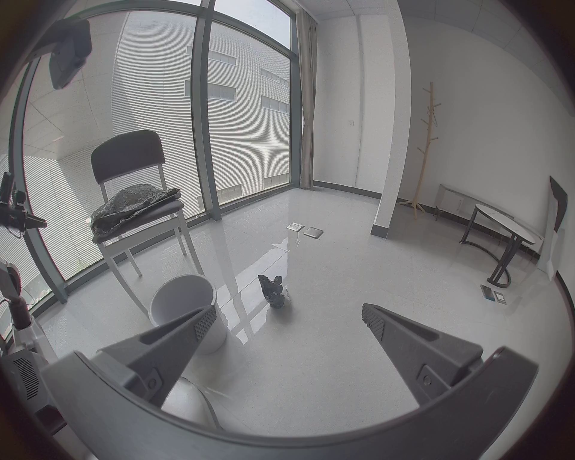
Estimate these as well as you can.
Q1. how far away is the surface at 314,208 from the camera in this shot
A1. The depth is 1678 mm.

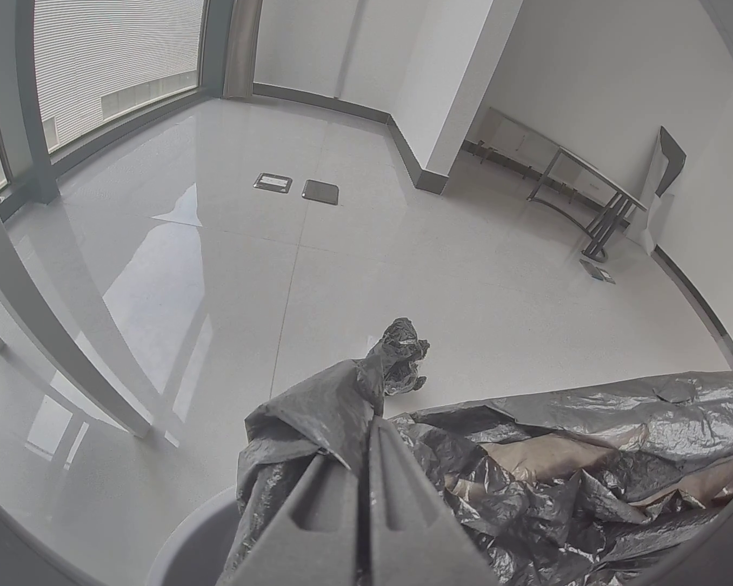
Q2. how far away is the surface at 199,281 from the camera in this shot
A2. The depth is 537 mm.

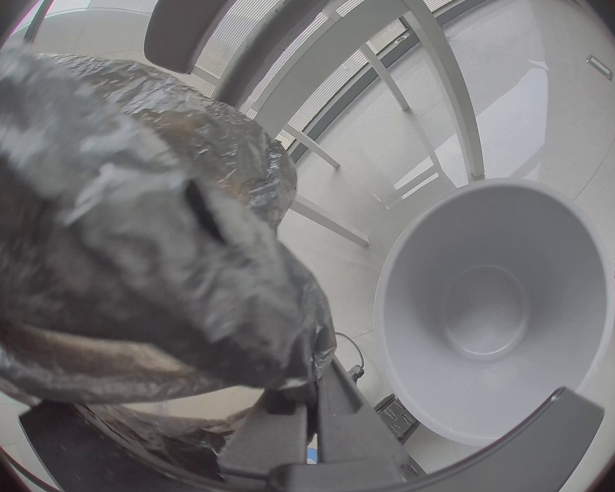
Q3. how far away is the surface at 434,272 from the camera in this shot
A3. The depth is 237 mm.

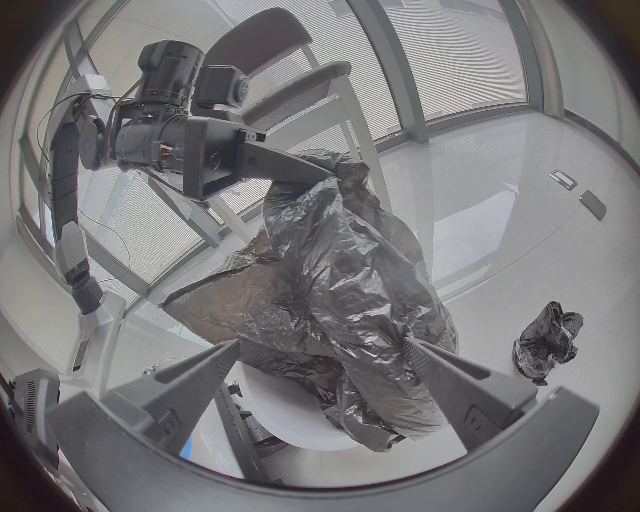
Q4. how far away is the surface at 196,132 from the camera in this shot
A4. The depth is 67 mm.

